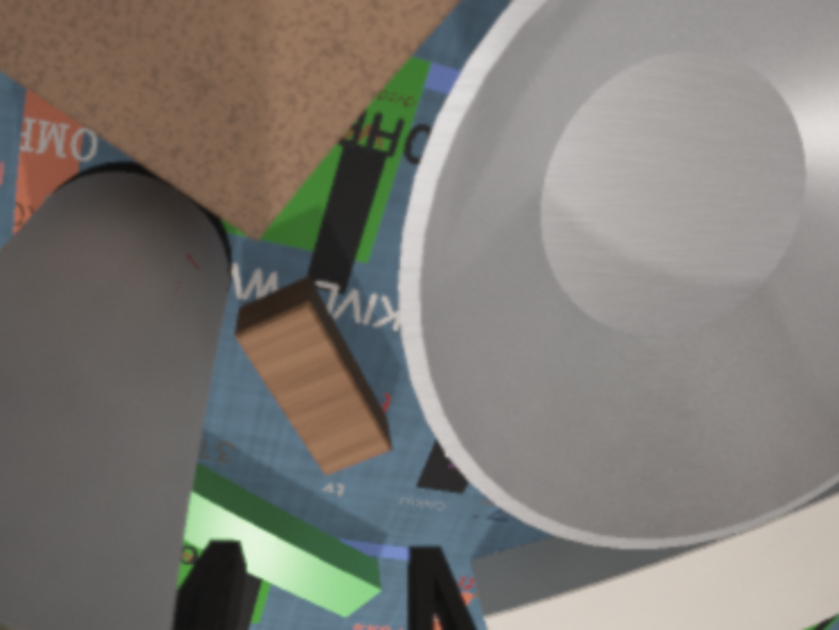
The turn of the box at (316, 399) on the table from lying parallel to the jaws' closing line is 66°.
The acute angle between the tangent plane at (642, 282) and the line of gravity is 90°.
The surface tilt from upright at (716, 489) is 35°.
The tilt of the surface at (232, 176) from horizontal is 0°.
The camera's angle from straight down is 30°.
